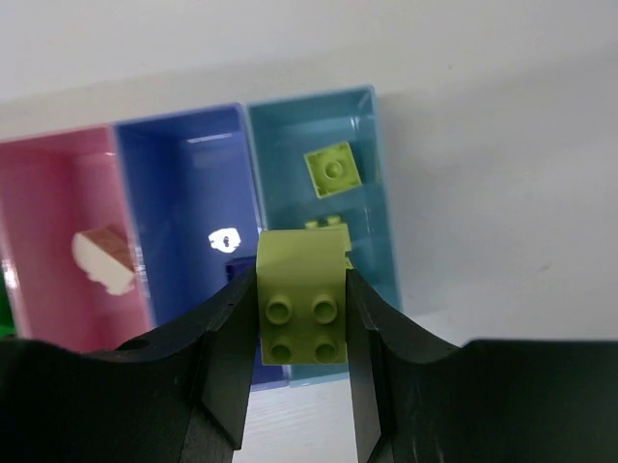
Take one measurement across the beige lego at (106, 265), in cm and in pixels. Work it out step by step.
Physical size ≈ 5.1 cm
Edge pixels: (90, 229), (120, 295)
Apparent size = sqrt((120 - 90)^2 + (295 - 229)^2) = 72 px
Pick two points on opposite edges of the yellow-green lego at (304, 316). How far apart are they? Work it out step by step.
Physical size ≈ 4.8 cm
Edge pixels: (302, 229), (306, 364)
Apparent size = sqrt((306 - 302)^2 + (364 - 229)^2) = 135 px
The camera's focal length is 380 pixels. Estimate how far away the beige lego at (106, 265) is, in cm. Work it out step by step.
Depth = focal length * physical size / apparent size = 380 * 5.1 / 72 = 26.9 cm
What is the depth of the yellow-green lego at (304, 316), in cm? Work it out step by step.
Depth = focal length * physical size / apparent size = 380 * 4.8 / 135 = 13.5 cm
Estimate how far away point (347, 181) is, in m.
0.27
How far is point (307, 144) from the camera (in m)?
0.28
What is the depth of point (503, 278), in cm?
29.9
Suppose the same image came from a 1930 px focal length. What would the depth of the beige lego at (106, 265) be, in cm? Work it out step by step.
Depth = focal length * physical size / apparent size = 1930 * 5.1 / 72 = 136.7 cm
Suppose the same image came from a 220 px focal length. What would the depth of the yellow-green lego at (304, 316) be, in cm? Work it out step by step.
Depth = focal length * physical size / apparent size = 220 * 4.8 / 135 = 7.8 cm
